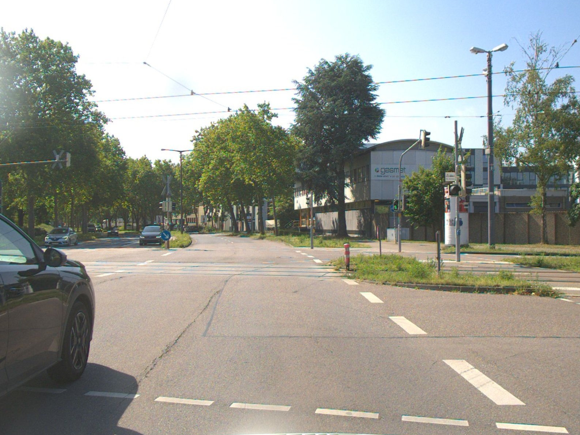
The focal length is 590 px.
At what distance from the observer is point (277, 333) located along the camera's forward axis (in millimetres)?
8085

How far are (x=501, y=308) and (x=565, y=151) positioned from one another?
33092 mm

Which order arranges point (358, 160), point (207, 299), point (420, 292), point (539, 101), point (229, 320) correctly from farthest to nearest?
point (358, 160)
point (539, 101)
point (420, 292)
point (207, 299)
point (229, 320)

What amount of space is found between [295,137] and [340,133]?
5399 millimetres

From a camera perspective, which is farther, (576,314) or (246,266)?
(246,266)

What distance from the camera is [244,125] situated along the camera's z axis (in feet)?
192

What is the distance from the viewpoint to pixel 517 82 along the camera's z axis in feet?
133

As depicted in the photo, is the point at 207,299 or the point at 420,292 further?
the point at 420,292

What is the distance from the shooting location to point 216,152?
2658 inches

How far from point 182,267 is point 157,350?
45.4 feet

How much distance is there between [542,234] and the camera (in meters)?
41.1

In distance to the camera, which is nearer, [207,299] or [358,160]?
[207,299]

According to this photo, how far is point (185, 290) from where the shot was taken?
13.0 metres

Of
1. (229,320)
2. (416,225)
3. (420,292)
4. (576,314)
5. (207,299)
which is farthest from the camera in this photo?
(416,225)

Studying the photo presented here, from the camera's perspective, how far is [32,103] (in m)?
51.6

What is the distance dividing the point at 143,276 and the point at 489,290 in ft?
31.2

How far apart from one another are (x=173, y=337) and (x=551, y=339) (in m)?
5.00

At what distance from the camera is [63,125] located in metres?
58.4

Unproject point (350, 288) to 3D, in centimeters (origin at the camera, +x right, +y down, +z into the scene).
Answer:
(136, 153, 1339)

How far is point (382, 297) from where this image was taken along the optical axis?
1183cm

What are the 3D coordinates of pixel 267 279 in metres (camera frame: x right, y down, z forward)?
(-0.60, 1.57, 15.70)

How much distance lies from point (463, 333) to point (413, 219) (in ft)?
138

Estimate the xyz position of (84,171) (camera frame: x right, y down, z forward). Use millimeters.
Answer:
(-19732, -4249, 56576)
